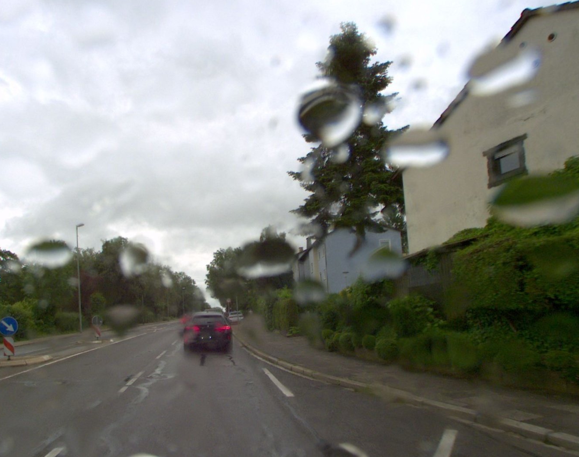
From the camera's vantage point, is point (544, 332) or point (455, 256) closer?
point (544, 332)

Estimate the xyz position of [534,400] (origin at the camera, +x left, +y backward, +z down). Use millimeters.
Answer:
(-3347, -6462, 2433)

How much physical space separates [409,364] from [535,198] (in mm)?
4092

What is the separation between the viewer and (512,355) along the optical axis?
25.5 ft

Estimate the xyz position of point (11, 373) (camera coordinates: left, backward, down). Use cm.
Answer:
(724, -934, 363)

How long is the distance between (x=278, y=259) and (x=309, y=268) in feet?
18.8

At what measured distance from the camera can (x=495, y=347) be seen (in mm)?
8325

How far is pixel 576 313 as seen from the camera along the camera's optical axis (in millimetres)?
8008

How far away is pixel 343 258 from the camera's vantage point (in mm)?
49631

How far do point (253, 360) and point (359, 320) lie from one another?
320 centimetres

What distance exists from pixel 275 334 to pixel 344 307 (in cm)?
846

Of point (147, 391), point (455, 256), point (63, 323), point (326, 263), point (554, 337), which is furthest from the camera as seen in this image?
point (326, 263)

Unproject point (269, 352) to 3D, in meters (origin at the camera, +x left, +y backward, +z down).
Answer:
(0.69, -13.37, 3.95)

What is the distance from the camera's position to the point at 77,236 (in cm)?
3713

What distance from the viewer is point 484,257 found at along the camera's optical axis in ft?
28.3

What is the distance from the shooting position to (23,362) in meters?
10.9

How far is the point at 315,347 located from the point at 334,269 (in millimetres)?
34963

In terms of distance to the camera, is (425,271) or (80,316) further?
(80,316)

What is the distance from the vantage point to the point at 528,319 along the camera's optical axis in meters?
8.34

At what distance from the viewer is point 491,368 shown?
8.32m

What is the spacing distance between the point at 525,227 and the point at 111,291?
60.8 m

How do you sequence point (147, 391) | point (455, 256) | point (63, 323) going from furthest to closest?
point (63, 323)
point (455, 256)
point (147, 391)

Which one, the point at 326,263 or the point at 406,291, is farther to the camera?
the point at 326,263
